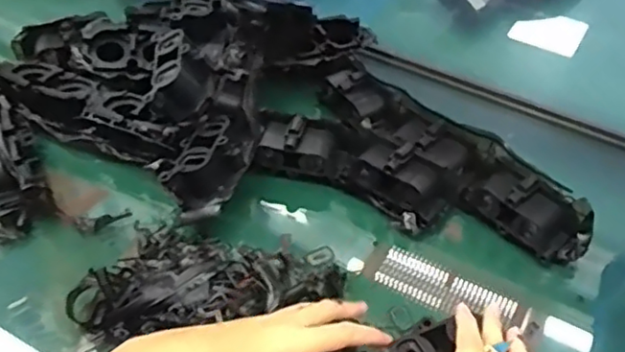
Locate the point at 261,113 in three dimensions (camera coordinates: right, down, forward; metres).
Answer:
(-0.048, -0.059, 0.602)

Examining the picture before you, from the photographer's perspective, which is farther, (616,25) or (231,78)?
(616,25)

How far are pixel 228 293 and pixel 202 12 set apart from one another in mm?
298

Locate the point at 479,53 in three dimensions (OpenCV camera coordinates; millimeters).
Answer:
(273, -200, 1003)

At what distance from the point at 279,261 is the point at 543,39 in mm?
685

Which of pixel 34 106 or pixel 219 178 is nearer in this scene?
pixel 219 178

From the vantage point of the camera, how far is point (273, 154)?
602 millimetres

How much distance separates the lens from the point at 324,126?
600mm

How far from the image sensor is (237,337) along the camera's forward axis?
397mm

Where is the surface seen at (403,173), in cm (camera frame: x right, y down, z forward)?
(8.1, -0.3, 55.6)

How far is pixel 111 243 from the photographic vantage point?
556 mm

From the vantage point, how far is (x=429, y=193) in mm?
565

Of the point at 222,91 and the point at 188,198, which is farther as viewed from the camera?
the point at 222,91

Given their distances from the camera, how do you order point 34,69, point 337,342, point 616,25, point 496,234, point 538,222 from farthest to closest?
point 616,25
point 34,69
point 496,234
point 538,222
point 337,342

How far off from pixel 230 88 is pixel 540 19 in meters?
0.597

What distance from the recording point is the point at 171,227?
1.796 feet

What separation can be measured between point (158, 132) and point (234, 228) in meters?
0.112

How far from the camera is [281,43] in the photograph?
2.242 ft

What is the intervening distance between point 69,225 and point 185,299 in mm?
151

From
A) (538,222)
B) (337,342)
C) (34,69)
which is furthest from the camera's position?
(34,69)

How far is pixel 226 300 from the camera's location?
0.487m

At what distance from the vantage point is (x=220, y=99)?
610 mm

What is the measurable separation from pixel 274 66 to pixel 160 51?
0.134 m
